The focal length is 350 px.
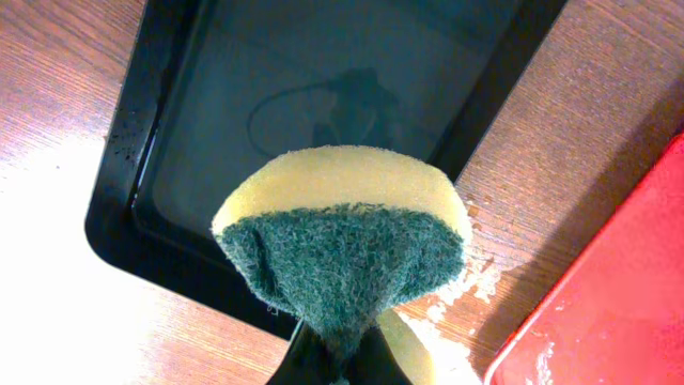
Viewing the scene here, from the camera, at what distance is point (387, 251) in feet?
0.23

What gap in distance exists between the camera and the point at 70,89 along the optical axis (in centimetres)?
22.6

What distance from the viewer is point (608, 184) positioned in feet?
0.77

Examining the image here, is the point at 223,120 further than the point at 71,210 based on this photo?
No

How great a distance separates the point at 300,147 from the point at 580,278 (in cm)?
22.3

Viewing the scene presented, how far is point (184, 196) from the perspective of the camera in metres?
0.24

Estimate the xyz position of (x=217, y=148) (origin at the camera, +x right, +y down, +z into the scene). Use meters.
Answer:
(-0.083, -0.030, 0.231)

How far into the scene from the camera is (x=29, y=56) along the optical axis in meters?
0.22

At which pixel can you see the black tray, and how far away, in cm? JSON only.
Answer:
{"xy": [161, 160], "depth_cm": 23.3}

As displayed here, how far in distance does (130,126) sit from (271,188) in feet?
0.57

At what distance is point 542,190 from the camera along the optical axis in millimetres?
236

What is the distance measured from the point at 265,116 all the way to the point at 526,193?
0.18m

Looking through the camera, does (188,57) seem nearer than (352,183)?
No

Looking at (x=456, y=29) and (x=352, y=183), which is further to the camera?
(x=456, y=29)

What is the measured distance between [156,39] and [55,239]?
0.18 m

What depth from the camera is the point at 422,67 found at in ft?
0.70

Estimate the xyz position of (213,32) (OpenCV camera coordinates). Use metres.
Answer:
(-0.079, -0.098, 0.209)

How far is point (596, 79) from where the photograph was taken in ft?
0.70
